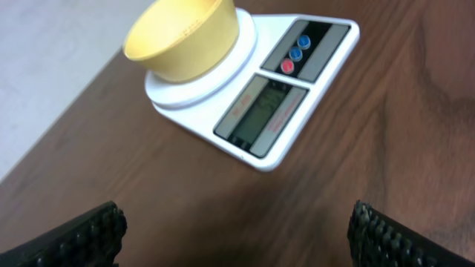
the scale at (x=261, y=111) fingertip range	11.5 centimetres
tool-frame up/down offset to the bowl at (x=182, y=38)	5.7 centimetres up
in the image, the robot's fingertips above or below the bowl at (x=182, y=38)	below
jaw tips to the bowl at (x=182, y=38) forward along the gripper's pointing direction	12.9 centimetres
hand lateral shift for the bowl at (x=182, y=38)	4.3 centimetres left
